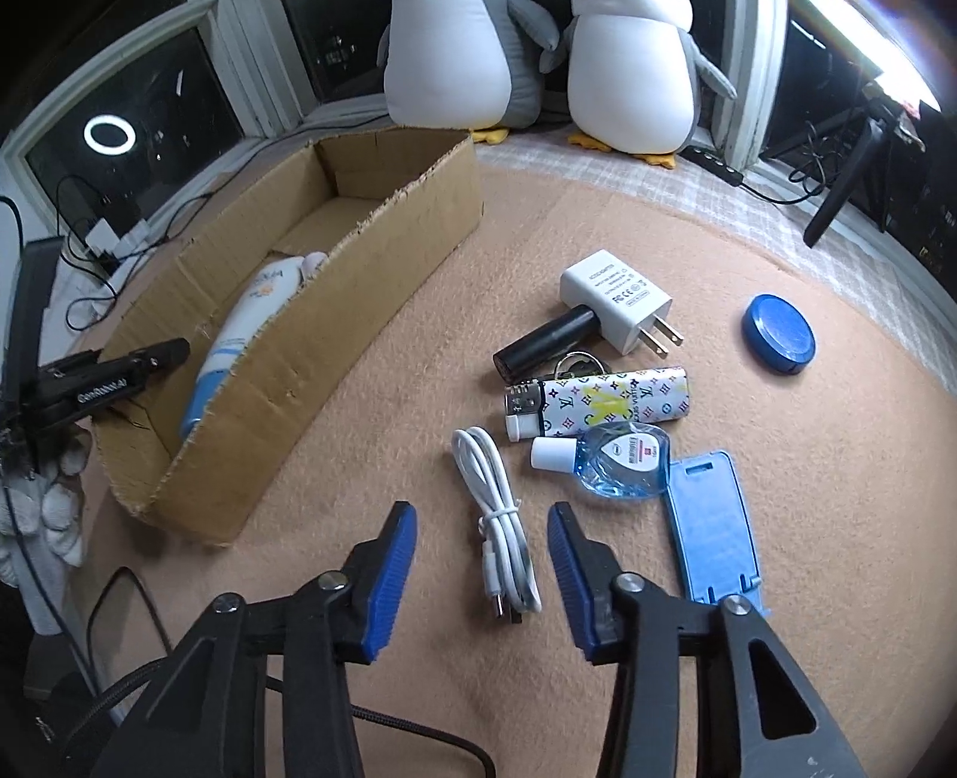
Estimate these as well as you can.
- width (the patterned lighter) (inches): 0.8
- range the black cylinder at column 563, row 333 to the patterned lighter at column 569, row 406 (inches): 1.4
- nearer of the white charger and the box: box
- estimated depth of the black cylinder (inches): 6.3
